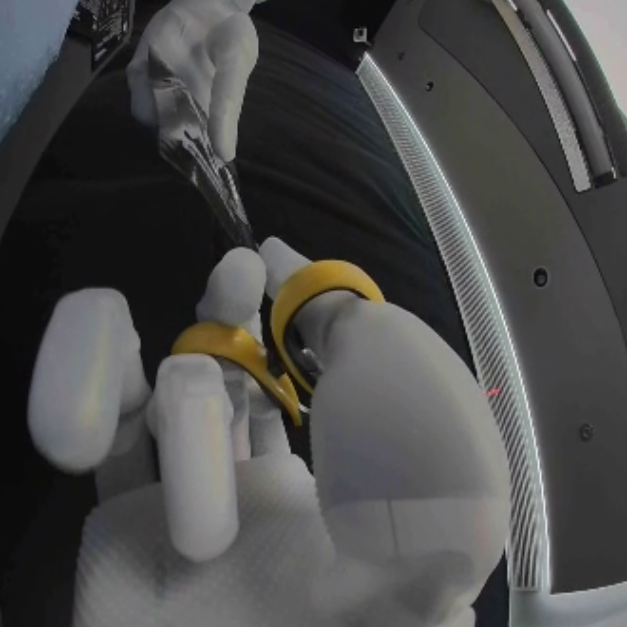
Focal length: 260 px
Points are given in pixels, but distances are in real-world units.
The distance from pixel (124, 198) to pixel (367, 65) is 7.7 feet.
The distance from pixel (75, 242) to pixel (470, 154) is 5.9 feet.
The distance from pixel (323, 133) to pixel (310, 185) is 1.3 feet.
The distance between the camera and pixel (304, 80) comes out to 4.6 feet.
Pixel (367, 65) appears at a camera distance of 6.4 feet.
